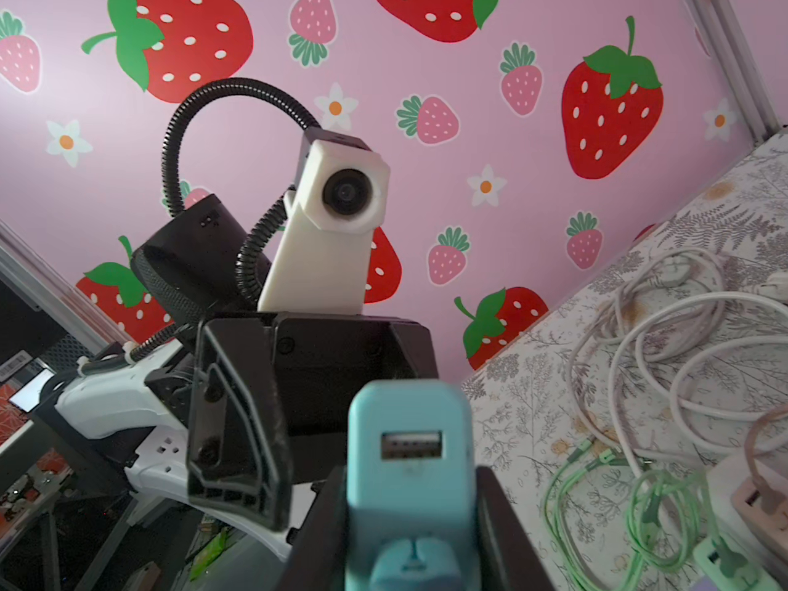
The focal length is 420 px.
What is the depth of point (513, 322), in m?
0.741
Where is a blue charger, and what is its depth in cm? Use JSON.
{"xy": [411, 576], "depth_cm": 7.0}
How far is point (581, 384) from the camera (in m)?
0.517
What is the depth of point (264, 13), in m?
0.578
